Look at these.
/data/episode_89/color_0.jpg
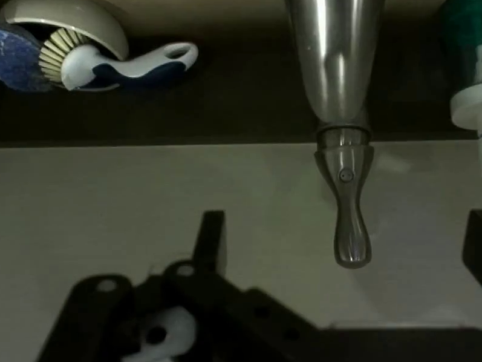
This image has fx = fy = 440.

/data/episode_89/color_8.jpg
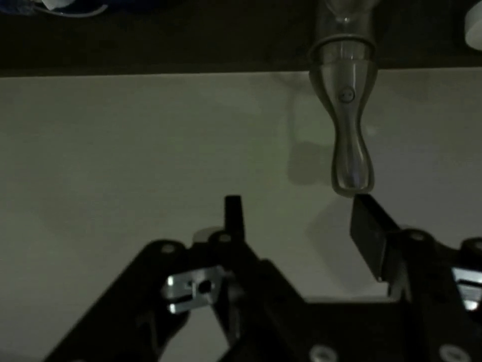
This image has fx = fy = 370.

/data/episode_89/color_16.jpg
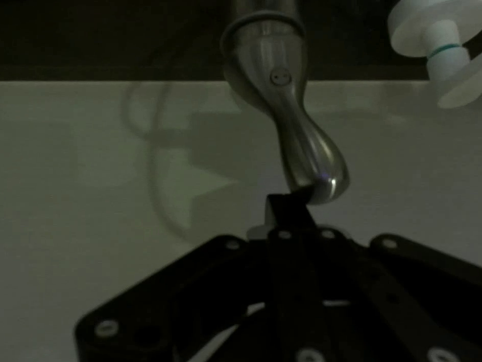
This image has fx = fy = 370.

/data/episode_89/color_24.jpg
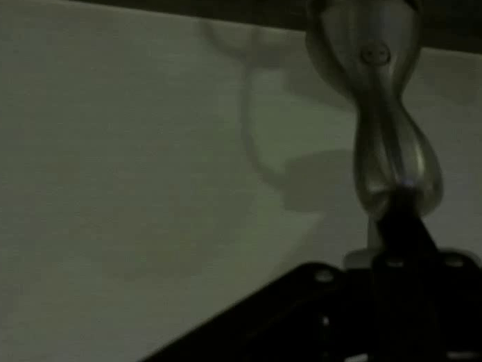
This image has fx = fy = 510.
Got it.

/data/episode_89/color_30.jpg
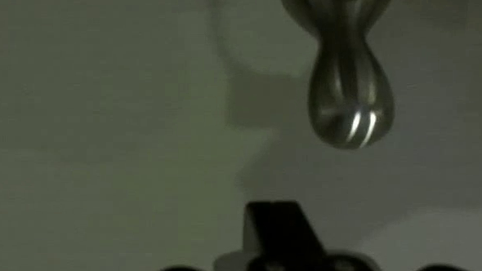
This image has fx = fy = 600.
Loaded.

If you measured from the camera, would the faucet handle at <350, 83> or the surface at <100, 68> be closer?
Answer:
faucet handle at <350, 83>
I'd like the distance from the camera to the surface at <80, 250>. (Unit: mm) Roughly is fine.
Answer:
380
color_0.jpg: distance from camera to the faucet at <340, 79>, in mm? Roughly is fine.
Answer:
205
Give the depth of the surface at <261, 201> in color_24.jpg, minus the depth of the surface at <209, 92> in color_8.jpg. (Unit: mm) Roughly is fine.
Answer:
-82
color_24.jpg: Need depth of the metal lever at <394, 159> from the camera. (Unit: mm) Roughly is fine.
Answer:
156
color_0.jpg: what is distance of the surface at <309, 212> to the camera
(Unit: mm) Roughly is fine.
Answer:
477
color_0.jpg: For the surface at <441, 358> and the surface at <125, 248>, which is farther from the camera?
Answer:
surface at <125, 248>
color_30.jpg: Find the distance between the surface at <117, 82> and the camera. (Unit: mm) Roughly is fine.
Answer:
380
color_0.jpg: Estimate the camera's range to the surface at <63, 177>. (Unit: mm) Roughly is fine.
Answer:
551
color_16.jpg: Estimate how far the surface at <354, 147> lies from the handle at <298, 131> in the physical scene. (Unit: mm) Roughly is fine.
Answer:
187
